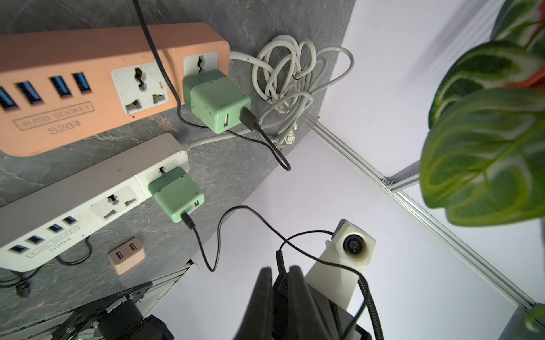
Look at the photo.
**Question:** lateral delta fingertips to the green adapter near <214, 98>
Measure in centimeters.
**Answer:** 4.9 to the left

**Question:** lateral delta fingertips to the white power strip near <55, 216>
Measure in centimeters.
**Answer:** 17.6 to the left

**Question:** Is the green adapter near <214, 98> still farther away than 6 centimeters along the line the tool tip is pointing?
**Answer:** yep

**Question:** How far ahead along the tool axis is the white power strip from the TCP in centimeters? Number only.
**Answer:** 5.8

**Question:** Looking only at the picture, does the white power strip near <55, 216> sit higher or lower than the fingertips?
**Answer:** higher

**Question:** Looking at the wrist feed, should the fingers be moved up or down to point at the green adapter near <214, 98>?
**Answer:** up

